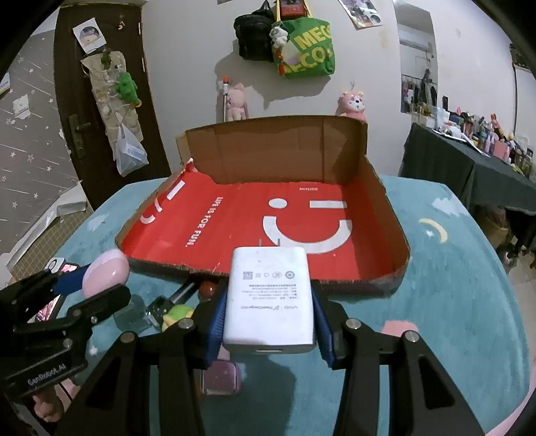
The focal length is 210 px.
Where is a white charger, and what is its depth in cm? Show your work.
Position in the image: (271, 268)
Endpoints: (226, 300), (312, 300)
Apparent size = 312 - 226 = 86 px
Physical size ~ 4.3 cm
Distance = focal length * physical size / apparent size = 210 * 4.3 / 86 = 10.5 cm
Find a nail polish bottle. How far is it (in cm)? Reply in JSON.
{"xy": [221, 376], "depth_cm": 14.3}
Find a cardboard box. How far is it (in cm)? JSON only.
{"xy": [278, 148], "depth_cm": 37.5}
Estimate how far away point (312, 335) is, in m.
0.085
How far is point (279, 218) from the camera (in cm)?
32.6
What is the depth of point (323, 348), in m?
0.077
